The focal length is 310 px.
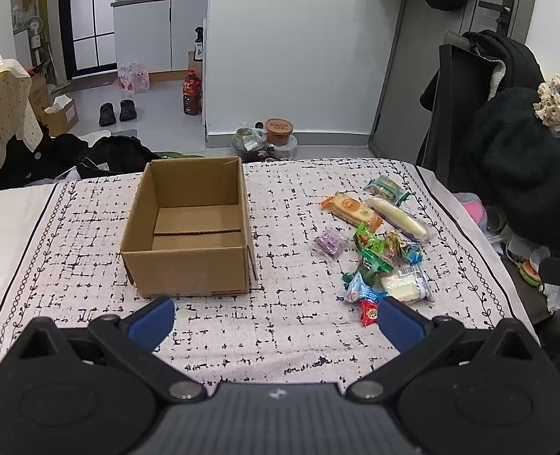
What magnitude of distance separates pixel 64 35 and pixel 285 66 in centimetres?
251.8

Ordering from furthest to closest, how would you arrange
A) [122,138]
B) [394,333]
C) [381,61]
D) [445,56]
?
[381,61] > [122,138] > [445,56] > [394,333]

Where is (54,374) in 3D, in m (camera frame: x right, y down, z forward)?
(-0.053, 0.035, 0.052)

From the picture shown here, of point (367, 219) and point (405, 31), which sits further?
point (405, 31)

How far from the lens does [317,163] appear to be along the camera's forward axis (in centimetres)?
65.2

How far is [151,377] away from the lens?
62 mm

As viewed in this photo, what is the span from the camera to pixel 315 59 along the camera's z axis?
135.7 centimetres

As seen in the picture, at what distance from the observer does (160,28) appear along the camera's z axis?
198.9cm

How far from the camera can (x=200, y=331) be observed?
0.360 metres

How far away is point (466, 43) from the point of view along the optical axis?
1.786ft

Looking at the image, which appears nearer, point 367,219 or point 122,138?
point 367,219

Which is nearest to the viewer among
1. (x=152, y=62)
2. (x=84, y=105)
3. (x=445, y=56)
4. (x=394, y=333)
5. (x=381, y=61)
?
(x=394, y=333)

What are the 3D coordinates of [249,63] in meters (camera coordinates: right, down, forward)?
(-0.142, -0.778, 1.326)

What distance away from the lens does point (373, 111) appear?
5.280ft

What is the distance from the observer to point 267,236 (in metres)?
0.500

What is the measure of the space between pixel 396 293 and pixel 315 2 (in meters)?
1.339

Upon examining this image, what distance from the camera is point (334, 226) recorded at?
522mm

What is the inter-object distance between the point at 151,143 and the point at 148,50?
1187 millimetres

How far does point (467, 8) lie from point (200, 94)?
152.6cm

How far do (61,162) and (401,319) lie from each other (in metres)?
1.561

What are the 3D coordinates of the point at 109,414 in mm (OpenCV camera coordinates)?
(-33, 37, 46)

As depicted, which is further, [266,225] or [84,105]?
[84,105]

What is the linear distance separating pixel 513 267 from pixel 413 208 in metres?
0.267
